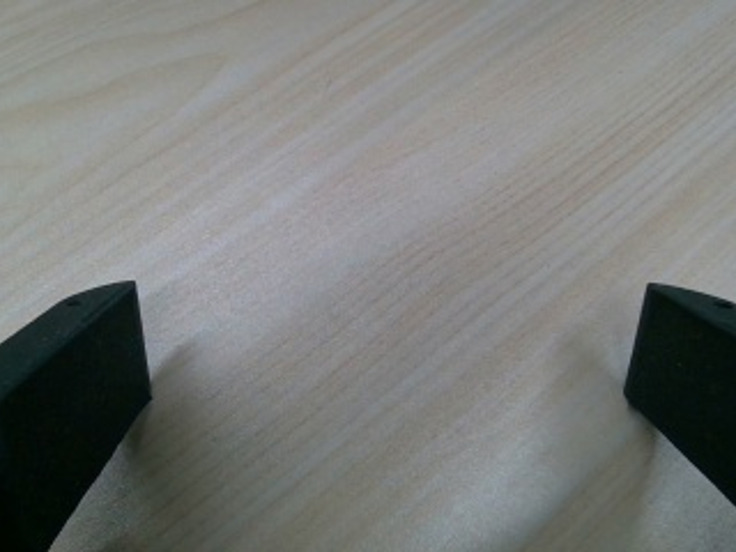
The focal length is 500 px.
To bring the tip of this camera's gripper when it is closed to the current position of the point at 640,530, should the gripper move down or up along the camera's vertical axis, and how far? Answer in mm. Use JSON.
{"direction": "down", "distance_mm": 53}

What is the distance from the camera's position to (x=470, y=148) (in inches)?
6.61

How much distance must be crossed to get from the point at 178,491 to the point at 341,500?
39 mm

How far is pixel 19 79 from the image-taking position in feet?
0.55

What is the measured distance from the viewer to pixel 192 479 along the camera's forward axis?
4.68 inches

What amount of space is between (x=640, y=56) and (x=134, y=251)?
0.626 ft

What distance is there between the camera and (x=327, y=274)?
0.15 meters

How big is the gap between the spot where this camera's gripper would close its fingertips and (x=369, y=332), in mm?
27

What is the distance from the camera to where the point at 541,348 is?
139 millimetres

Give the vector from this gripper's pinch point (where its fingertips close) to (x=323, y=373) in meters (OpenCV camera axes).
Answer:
(-0.015, 0.019, 0.020)

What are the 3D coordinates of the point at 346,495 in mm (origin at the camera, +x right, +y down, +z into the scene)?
(-5, 54, 121)

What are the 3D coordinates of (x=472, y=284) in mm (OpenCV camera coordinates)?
(30, 2, 148)

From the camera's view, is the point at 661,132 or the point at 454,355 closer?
the point at 454,355

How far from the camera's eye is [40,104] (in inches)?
6.46

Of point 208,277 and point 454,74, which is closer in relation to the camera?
point 208,277

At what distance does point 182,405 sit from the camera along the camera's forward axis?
0.11 metres

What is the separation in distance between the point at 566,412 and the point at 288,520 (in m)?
0.07

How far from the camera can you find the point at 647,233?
0.16 metres

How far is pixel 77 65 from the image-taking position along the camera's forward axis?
0.17 m

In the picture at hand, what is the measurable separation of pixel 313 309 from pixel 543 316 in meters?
0.07

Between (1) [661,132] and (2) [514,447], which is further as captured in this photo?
(1) [661,132]

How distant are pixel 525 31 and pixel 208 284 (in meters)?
0.15

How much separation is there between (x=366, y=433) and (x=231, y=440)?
34 millimetres

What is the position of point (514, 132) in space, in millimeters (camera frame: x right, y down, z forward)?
(49, -49, 172)

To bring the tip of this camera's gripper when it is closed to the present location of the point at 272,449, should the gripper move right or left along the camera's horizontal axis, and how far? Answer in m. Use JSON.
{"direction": "left", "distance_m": 0.027}
